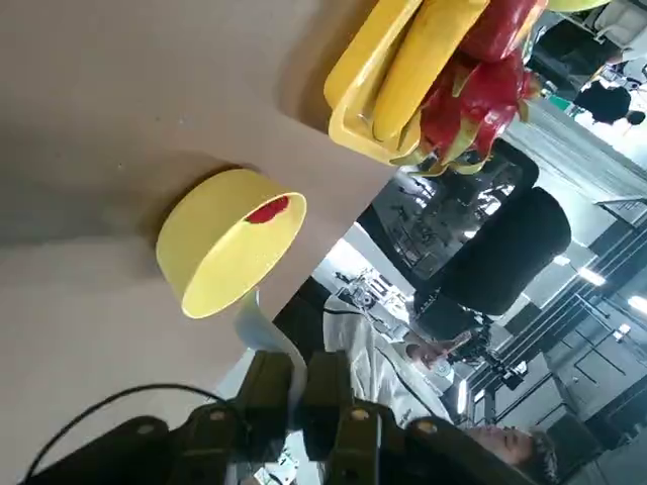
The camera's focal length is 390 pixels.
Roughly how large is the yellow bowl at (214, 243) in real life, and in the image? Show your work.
Physical size ~ 9.6 cm
Edges: (172, 288), (277, 184)
Size in the image = sqrt((277 - 172)**2 + (288 - 184)**2) = 148 px
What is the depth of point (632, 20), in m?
3.904
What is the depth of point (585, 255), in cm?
582.2
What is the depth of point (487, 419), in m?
6.349
